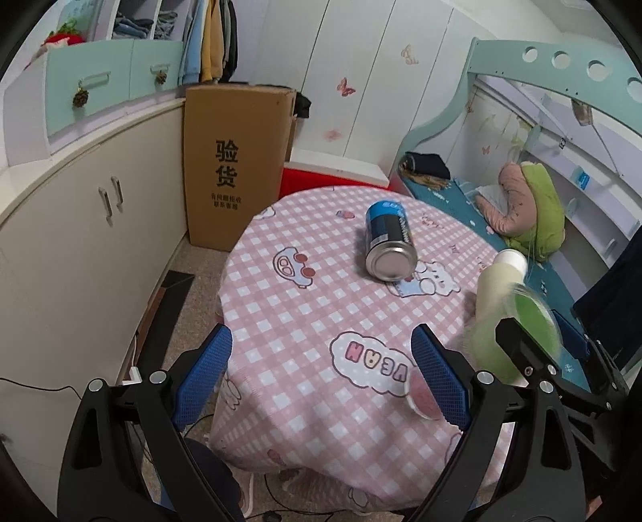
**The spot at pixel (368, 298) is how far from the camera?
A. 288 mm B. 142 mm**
A. 288 mm

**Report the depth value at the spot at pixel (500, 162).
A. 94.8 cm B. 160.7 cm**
B. 160.7 cm

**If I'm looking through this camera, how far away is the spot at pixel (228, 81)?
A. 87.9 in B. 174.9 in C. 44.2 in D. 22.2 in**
C. 44.2 in

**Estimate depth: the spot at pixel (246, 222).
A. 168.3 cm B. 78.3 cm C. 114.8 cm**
C. 114.8 cm

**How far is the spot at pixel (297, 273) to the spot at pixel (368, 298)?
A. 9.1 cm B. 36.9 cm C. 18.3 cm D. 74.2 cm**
A. 9.1 cm

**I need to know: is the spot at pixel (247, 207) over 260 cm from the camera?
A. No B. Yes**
A. No

